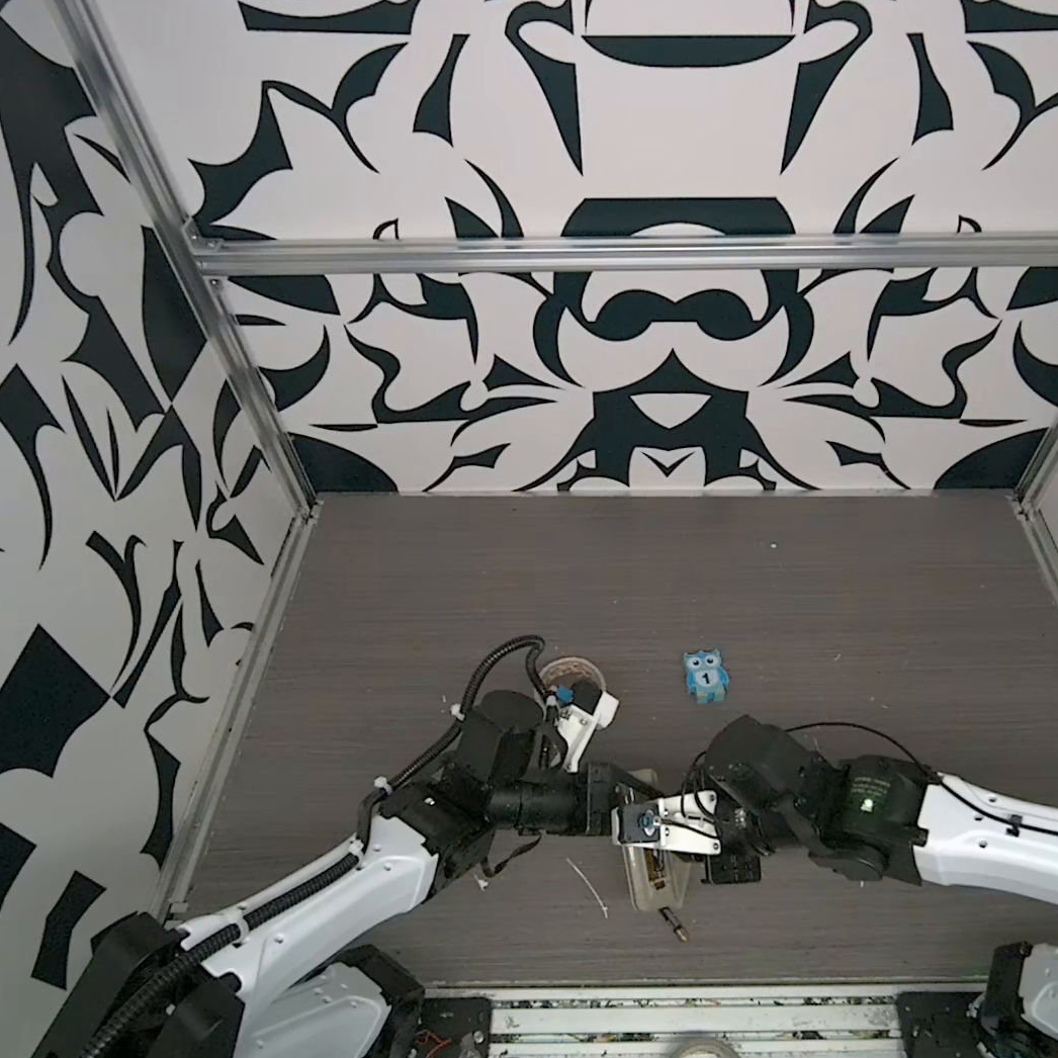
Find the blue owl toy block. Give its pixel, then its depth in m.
(705, 673), 1.004 m
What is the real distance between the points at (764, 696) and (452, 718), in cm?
48.5
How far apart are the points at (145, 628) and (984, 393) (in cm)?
116.2
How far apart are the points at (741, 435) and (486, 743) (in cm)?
71.8
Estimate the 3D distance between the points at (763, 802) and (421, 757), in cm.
29.5
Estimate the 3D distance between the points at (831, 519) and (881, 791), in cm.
73.6
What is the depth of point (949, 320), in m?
1.03
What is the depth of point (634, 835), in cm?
62.0
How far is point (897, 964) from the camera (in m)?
0.80
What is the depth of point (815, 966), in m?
0.80
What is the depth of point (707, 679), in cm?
100.2
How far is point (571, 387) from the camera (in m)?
1.12
